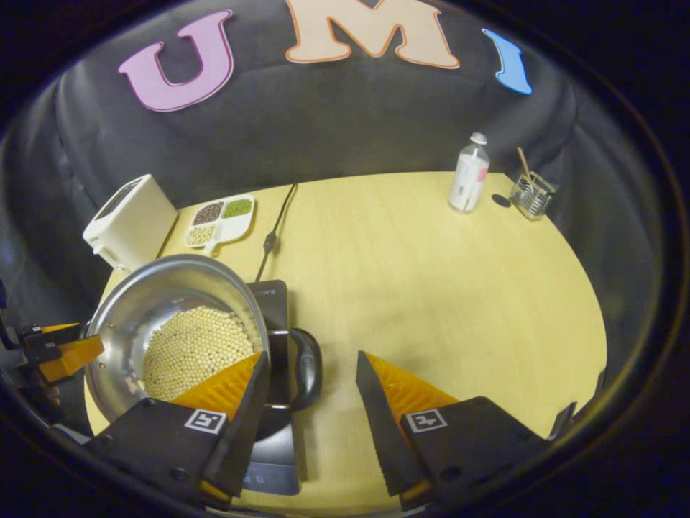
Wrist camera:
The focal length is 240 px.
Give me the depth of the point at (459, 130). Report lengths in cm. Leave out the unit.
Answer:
43.3
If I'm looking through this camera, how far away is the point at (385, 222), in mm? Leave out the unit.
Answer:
414
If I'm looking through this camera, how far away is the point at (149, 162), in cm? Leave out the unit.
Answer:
38.5
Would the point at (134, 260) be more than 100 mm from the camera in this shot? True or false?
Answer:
true
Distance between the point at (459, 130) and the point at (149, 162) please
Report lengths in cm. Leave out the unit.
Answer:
79.2
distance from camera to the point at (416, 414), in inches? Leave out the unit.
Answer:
2.7
